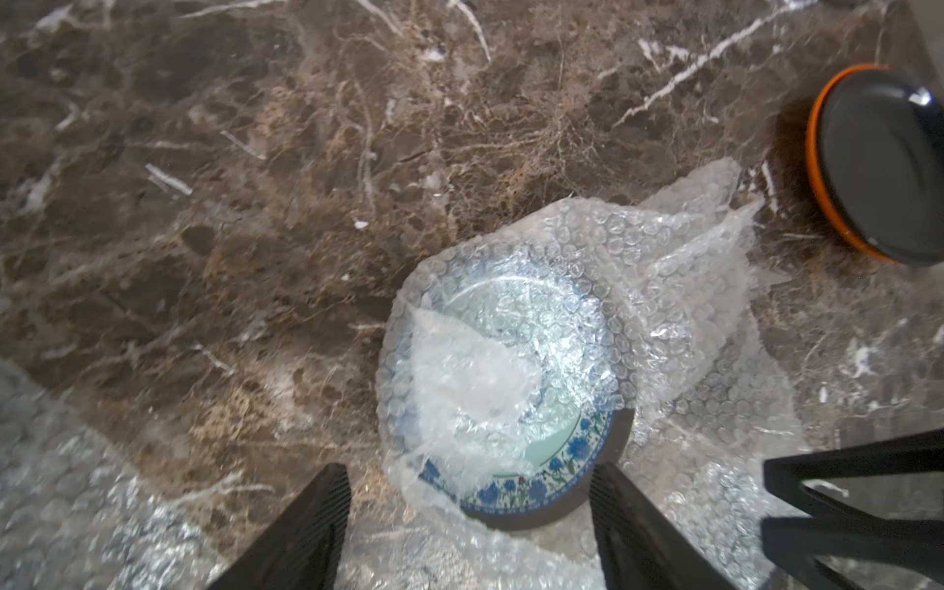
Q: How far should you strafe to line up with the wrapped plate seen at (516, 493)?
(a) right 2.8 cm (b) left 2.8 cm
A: a
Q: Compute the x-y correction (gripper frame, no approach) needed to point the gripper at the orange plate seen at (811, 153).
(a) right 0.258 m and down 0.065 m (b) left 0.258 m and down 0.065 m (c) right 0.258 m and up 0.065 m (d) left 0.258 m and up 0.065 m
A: c
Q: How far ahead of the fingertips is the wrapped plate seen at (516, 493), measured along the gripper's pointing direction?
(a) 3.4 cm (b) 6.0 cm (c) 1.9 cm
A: b
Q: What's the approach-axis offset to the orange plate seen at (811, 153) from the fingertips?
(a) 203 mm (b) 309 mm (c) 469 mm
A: a
